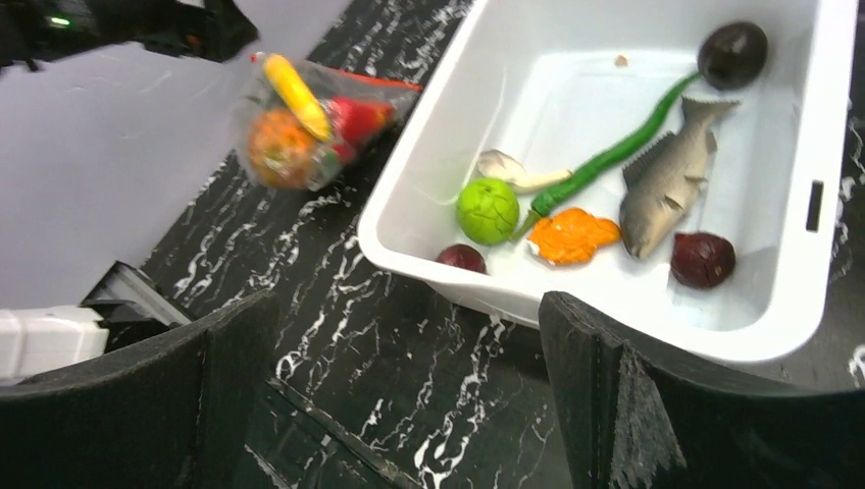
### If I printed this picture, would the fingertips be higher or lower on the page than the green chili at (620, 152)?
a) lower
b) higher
a

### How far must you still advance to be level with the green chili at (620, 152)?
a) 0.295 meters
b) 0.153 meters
a

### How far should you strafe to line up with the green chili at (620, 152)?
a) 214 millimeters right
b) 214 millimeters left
a

